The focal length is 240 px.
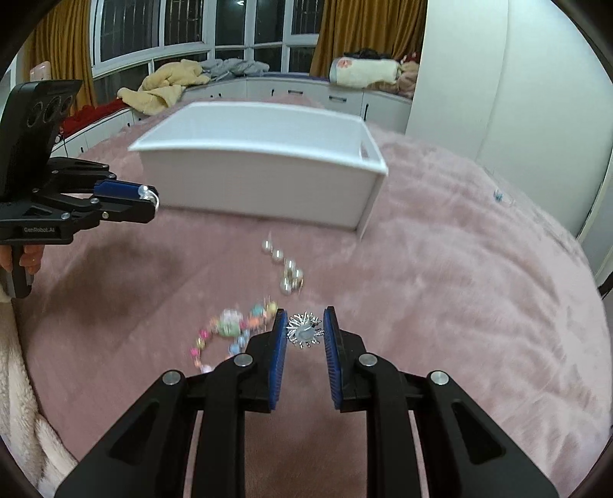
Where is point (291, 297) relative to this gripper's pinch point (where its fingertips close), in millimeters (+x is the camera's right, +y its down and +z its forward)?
(-15, 3, 87)

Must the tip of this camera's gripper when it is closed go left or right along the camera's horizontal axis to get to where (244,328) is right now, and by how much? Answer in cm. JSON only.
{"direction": "left", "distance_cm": 5.4}

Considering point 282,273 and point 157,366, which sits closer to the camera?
point 157,366

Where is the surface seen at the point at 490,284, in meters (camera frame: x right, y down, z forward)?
(0.233, 0.037, 0.230)

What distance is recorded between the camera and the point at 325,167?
221 millimetres

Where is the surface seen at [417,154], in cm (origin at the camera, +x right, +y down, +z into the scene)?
(25.5, -23.0, 46.4)

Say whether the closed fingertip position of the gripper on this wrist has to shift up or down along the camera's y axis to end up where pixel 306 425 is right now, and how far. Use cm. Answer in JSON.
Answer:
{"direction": "down", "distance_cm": 8.8}

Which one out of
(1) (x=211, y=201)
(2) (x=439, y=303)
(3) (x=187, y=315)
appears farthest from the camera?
(1) (x=211, y=201)

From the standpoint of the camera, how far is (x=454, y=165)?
1.482 feet

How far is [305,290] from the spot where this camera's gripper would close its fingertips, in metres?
0.093

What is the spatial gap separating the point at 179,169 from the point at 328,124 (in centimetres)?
23.5

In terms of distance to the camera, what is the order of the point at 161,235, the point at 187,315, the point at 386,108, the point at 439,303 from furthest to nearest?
the point at 386,108 → the point at 161,235 → the point at 439,303 → the point at 187,315

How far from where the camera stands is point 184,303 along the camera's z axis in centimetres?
19.9

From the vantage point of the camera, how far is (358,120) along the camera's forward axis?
0.322 metres

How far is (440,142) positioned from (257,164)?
109.7cm

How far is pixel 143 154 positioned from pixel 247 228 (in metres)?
0.159

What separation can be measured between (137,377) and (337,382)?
0.183 metres

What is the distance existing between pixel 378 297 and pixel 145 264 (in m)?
0.246

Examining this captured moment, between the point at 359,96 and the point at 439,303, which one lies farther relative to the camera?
the point at 359,96

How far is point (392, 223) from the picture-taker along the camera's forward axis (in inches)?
11.83

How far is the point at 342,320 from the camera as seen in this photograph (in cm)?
20.3

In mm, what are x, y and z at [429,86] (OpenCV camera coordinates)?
(569, -778, 771)

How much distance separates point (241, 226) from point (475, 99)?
3.799ft

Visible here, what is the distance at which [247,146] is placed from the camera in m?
0.203

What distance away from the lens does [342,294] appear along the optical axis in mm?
221

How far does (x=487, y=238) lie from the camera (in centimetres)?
28.7

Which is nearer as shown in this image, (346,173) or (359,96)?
(346,173)
